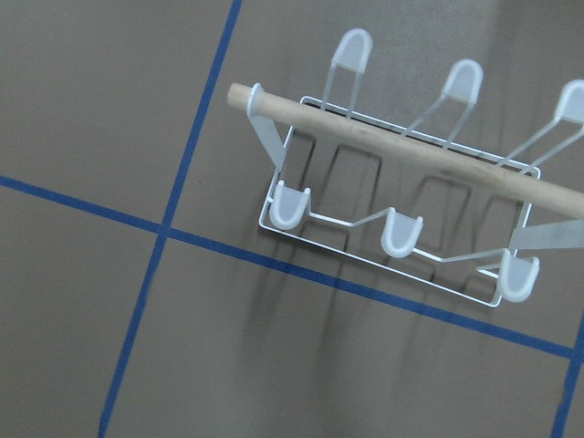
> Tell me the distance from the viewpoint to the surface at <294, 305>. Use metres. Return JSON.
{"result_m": 0.401}
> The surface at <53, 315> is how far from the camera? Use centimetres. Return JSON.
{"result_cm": 42.2}
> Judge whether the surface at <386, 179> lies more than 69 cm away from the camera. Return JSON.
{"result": false}
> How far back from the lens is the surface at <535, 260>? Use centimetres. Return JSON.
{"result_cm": 23.9}
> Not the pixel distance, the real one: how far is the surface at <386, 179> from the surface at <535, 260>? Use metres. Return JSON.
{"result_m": 0.180}
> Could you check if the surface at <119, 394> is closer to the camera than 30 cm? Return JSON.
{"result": false}
